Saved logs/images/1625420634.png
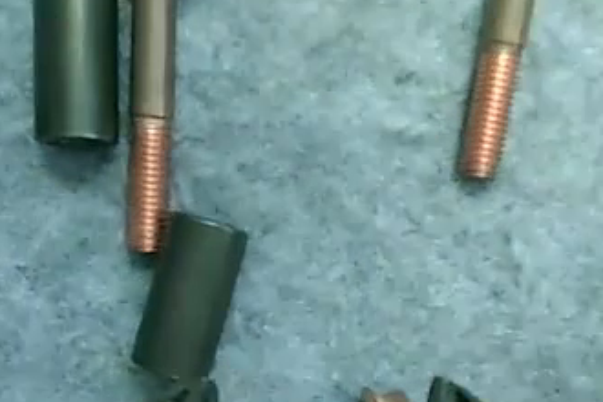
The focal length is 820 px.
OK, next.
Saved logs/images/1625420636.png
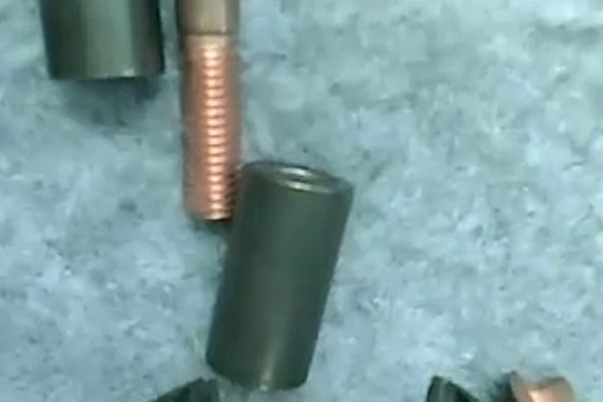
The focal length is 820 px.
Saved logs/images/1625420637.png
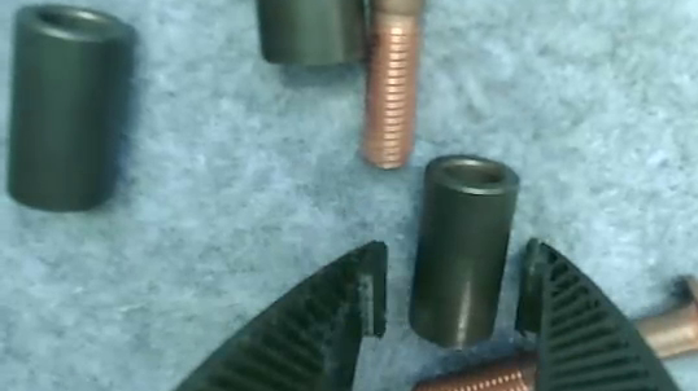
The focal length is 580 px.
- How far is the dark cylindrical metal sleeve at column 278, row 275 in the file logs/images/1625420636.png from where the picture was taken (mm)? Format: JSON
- {"estimate_mm": 126}
